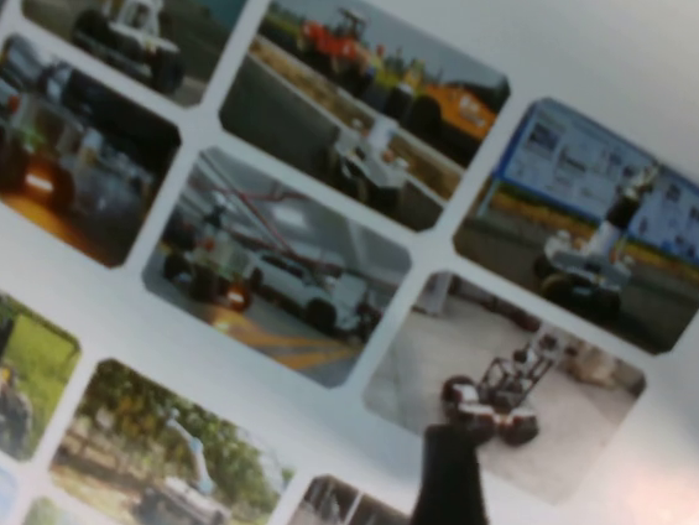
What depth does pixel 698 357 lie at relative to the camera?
13.4 cm

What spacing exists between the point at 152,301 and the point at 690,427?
4.07 inches

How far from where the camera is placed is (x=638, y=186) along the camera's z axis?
5.21 inches

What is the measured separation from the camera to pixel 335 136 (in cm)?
13.8

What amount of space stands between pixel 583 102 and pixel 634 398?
0.05 meters

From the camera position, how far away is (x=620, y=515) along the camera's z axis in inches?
5.51

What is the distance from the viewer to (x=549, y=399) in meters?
0.14

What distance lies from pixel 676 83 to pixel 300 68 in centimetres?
6.5

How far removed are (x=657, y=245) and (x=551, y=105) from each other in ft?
0.10

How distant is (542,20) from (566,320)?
5.3 cm

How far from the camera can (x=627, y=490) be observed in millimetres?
139

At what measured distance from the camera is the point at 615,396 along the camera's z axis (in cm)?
13.7

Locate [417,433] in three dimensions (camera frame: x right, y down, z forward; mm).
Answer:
(13, 33, 144)

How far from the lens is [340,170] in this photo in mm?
139

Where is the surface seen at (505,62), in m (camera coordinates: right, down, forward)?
(0.027, -0.035, 0.133)

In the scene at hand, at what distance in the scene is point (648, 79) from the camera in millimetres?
130

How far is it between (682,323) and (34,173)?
125mm

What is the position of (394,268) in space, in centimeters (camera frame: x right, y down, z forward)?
(0.8, 0.1, 14.0)
